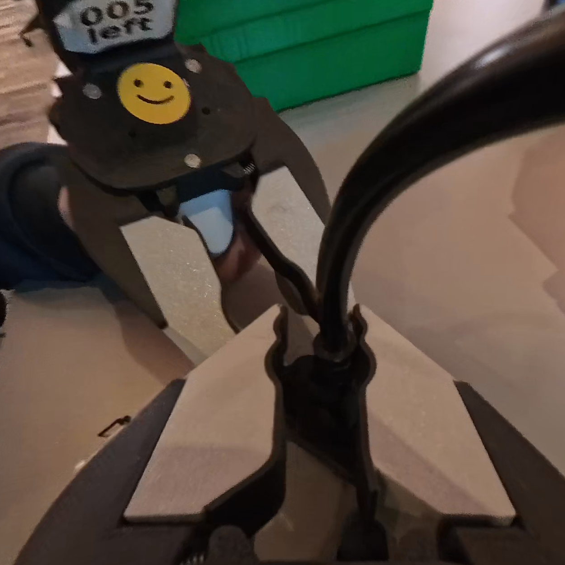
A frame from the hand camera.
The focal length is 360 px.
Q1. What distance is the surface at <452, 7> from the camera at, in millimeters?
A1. 521 mm

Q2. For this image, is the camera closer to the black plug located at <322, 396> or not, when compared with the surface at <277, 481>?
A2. nope

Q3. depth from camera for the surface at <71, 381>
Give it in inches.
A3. 9.0 in

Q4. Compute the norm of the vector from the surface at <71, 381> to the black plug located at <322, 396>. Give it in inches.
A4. 6.4 in

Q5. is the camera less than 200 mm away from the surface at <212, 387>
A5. yep

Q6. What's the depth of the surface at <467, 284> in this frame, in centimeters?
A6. 21.6 cm

